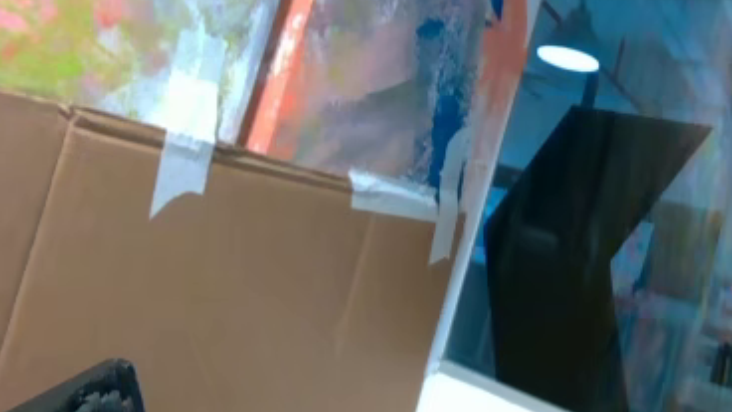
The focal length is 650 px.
(1) depth from camera for the point at <697, 186>
I need it in centimeters.
Solution: About 79.2 cm.
(2) Depth-wise, the point at <370, 275> or the point at <299, 20>: which comes first?
Solution: The point at <299, 20>.
(3) How far is the point at <693, 192> from where the picture was taken? I need it in centimeters.
Solution: About 79.3 cm.
(4) How far away from the viewer does the point at <458, 269> sit? I need it in centimeters.
Solution: About 96.4 cm.
(5) Which lies at a shorter distance from the camera: the point at <605, 247> or the point at <126, 4>?
Solution: The point at <126, 4>.
